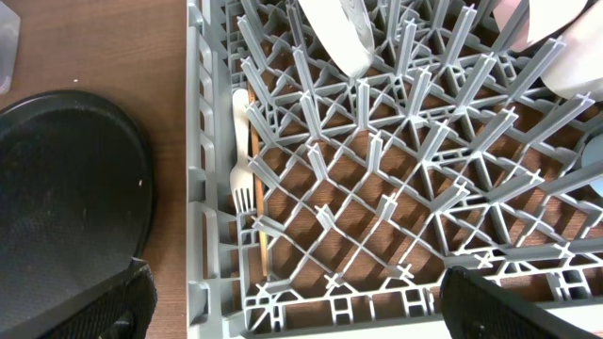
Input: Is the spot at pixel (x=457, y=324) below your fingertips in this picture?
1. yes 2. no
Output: 1
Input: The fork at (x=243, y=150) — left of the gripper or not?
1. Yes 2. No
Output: 1
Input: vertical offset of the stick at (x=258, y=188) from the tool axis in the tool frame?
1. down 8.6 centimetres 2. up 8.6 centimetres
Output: 1
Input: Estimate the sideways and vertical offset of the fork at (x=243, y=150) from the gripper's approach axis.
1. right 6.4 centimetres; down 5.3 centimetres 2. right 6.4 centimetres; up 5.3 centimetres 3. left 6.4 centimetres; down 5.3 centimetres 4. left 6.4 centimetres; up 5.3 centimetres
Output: 3
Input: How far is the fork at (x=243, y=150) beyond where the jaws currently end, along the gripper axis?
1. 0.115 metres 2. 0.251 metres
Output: 2
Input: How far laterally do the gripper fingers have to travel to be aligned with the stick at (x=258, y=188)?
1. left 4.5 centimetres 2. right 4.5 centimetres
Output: 1
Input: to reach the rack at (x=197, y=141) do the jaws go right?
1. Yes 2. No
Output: 2
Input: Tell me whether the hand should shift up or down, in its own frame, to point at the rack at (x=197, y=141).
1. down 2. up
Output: 1
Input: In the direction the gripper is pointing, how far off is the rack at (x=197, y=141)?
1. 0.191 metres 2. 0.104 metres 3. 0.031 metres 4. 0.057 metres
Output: 1
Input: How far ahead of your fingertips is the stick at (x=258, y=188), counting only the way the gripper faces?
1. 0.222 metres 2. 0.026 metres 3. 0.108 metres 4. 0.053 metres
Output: 1
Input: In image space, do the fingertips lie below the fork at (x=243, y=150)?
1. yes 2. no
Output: 1
